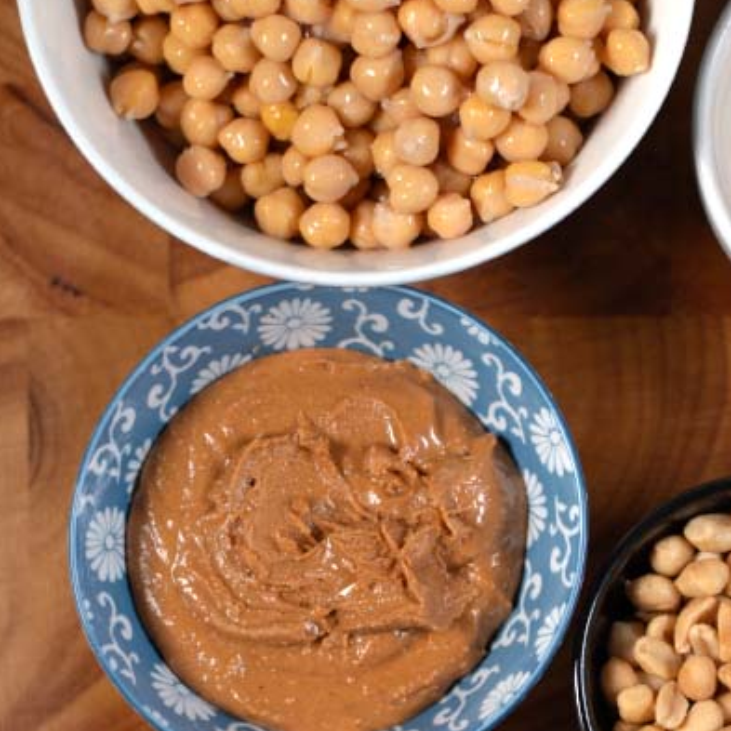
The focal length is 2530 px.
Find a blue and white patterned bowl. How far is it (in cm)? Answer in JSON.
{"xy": [387, 339], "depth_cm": 60.7}
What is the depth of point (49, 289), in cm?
63.7
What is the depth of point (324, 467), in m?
0.588
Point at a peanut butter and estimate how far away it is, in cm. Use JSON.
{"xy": [326, 540], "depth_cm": 58.8}
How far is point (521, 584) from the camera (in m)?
0.612
